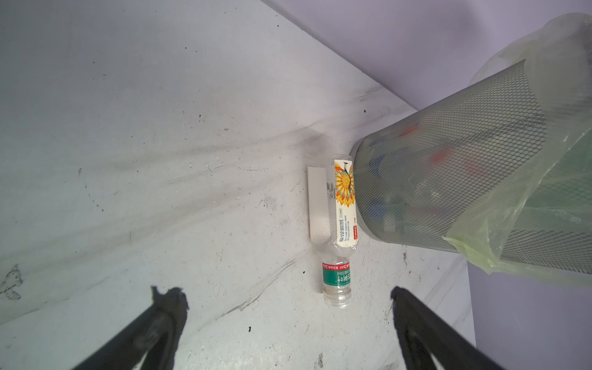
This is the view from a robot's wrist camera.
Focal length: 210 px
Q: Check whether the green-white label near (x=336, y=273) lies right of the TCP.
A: yes
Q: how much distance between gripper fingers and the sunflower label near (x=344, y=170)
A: roughly 0.226 meters
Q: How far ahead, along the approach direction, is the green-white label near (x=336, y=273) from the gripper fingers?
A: roughly 0.144 meters
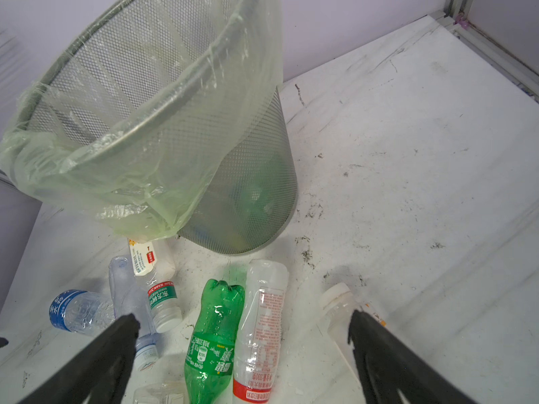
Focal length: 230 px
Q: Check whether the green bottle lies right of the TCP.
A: no
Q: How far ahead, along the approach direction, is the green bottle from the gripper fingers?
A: roughly 0.105 meters
